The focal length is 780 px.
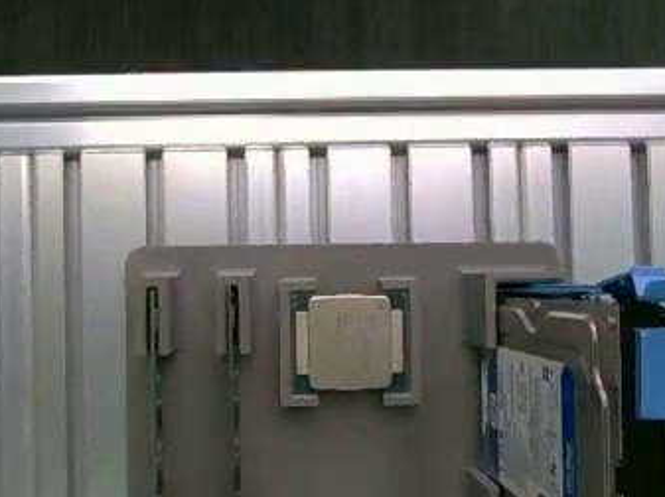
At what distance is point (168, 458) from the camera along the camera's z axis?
36.1cm

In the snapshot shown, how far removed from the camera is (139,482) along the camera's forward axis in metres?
0.36

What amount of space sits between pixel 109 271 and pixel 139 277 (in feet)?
0.06

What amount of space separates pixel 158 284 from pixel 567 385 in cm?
17.8

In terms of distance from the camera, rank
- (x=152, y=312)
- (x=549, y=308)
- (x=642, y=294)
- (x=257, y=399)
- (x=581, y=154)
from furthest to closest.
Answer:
(x=581, y=154) > (x=257, y=399) > (x=152, y=312) > (x=549, y=308) > (x=642, y=294)

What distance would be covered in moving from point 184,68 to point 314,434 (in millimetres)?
945

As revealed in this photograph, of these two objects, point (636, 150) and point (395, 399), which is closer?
point (395, 399)

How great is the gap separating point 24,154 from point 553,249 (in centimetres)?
26.2

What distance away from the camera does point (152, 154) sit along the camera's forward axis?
0.38 m

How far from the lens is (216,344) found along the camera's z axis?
344 mm

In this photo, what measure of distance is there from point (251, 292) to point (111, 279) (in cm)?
7.2

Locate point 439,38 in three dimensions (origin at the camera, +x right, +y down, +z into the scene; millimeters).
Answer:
(168, -334, 1245)

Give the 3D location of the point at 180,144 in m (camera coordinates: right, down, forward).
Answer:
(-0.074, -0.051, 0.378)

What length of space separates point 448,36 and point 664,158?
0.90 m

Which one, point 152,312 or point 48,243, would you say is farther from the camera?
point 48,243

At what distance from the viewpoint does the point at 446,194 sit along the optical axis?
0.39 meters

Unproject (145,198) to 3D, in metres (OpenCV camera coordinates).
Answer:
(-0.091, -0.024, 0.375)

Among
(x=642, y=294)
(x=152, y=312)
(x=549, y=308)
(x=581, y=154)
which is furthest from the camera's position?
(x=581, y=154)

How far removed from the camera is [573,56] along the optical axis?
4.140 ft

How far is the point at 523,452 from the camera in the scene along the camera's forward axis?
0.31m

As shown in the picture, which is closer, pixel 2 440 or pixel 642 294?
pixel 642 294

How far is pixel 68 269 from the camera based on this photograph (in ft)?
1.23

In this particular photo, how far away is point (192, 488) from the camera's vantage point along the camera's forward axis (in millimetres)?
360
